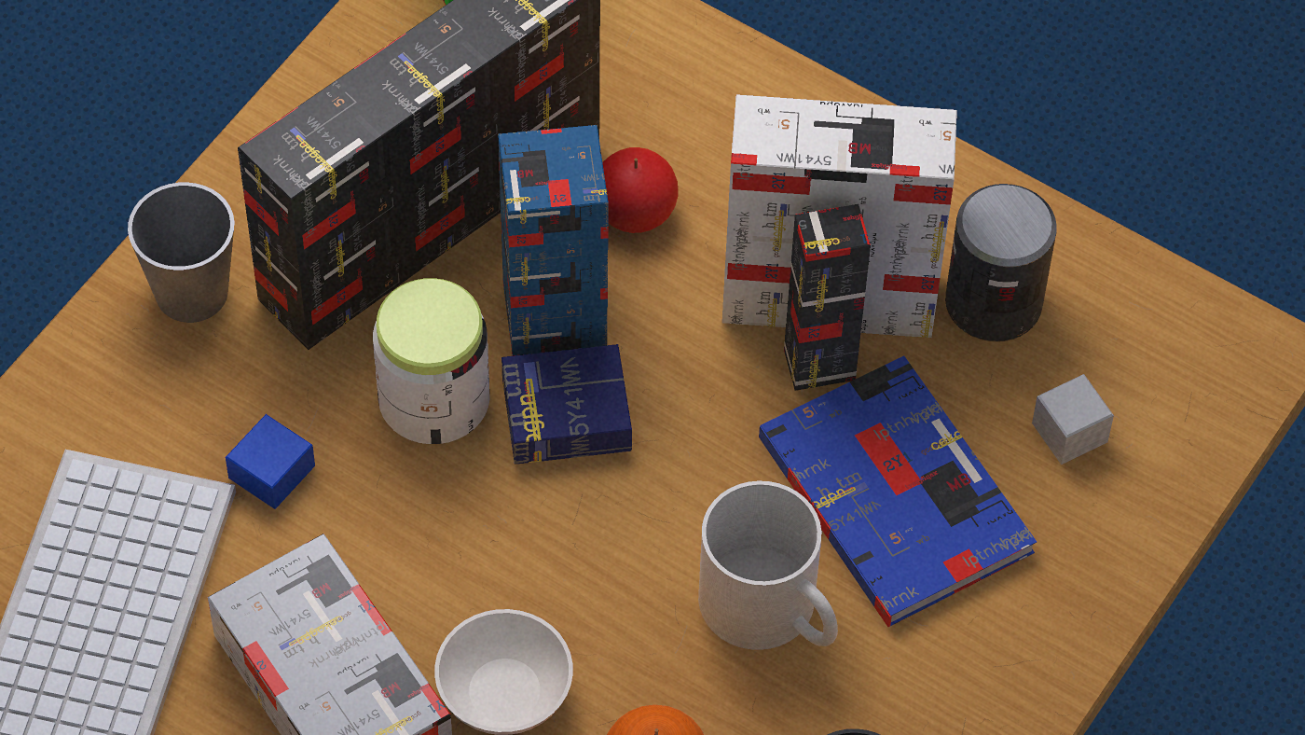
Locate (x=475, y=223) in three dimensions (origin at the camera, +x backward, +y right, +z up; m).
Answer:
(-2.888, -0.135, 0.110)

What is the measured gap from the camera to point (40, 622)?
2690 millimetres

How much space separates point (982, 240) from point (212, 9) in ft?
4.635

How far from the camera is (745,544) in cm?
273.9

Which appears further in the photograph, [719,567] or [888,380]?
[888,380]

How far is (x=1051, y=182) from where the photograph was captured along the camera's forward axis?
3.854m

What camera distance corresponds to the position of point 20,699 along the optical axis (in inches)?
104.61

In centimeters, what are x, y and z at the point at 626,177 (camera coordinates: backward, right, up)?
(-285.3, -1.9, 14.4)

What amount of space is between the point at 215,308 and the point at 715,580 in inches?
18.27

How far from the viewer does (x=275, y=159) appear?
2.686 metres

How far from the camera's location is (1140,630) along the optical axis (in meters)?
2.719

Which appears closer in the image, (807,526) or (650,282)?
(807,526)

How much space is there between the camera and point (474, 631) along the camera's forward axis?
2.683 meters

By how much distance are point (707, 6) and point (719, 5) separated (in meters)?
0.959

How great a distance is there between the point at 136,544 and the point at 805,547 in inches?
19.04

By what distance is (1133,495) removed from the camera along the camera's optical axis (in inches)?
109.41
